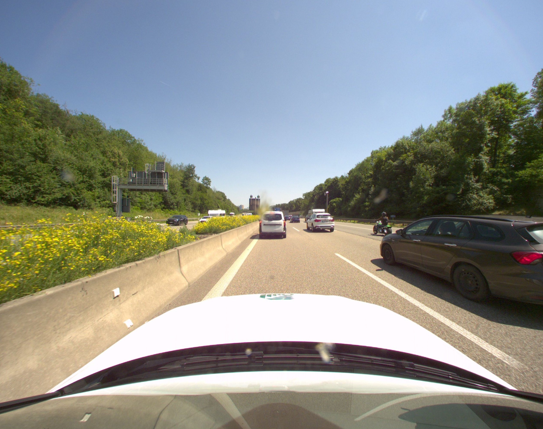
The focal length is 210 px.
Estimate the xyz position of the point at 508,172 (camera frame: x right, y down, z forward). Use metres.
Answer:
(29.50, -5.11, 25.69)

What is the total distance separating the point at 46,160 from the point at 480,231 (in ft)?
147

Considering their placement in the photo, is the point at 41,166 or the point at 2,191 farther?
the point at 41,166

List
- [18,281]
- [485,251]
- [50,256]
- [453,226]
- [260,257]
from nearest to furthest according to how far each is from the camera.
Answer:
[18,281] → [50,256] → [485,251] → [453,226] → [260,257]

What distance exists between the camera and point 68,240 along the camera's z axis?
8.25 ft

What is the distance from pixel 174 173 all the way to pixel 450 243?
8200 centimetres

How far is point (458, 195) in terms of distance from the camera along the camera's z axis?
84.7ft

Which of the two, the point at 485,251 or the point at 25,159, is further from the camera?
the point at 25,159

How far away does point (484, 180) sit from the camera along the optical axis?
31.9 meters

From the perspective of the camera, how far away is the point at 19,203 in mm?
27279

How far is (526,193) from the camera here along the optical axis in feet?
83.8

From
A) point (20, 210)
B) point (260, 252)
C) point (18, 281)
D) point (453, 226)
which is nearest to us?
point (18, 281)

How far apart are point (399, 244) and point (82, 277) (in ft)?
21.1

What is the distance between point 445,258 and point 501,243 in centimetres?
99

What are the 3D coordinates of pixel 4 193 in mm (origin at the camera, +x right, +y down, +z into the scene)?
(-31738, -2467, 25189)

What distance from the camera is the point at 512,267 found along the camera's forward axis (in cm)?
296

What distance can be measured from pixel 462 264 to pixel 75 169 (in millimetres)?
50984

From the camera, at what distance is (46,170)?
28.2 metres

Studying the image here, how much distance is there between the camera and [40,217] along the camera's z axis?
947 inches

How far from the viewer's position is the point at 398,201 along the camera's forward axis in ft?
117

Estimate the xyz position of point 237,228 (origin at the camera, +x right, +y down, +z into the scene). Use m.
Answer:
(-1.89, 0.76, 11.61)

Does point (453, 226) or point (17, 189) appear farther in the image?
point (17, 189)

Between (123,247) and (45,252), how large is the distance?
3.30 feet
